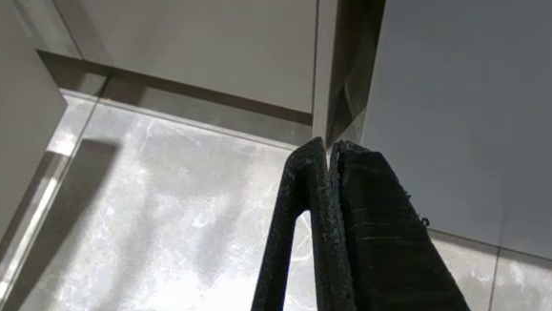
> Measure the straight-line distance from pixel (546,116) to pixel (228,285).
Options: 123 millimeters | 234 millimeters | 844 millimeters | 445 millimeters
445 millimeters
> How far off is pixel (466,128) from whoever took this picture?
Options: 1214 millimeters | 562 millimeters
562 millimeters
> From where this photo was taken, how far away is pixel (83,45)?
Options: 792 millimeters | 1630 millimeters
792 millimeters
> Tell me the distance from the viewpoint to pixel (228,285).
Options: 1807 millimeters | 2744 millimeters | 784 millimeters | 1190 millimeters
784 millimeters
> What distance separates pixel (82,94) from the camera?
Options: 452 millimeters | 902 millimeters
902 millimeters
